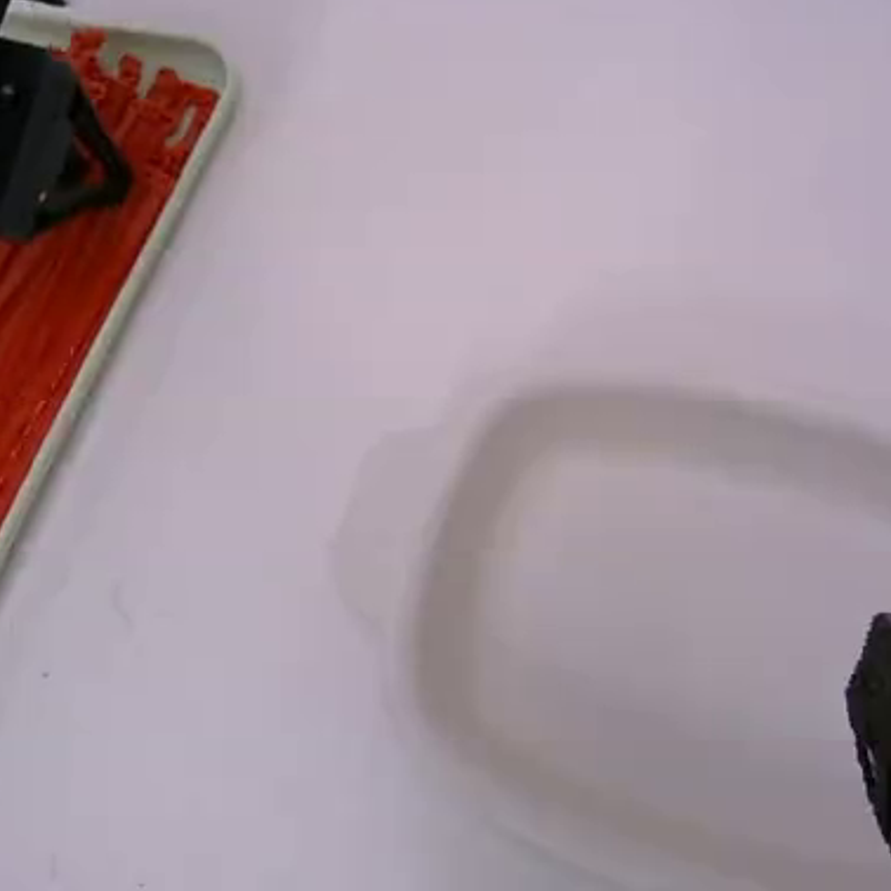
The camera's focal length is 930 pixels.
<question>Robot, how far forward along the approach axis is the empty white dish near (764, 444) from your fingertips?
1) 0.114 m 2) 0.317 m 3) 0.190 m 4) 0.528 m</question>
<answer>3</answer>
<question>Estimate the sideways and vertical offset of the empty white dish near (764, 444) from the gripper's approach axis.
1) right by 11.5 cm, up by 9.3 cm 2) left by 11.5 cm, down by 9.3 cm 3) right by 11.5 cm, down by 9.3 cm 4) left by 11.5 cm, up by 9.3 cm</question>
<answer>3</answer>
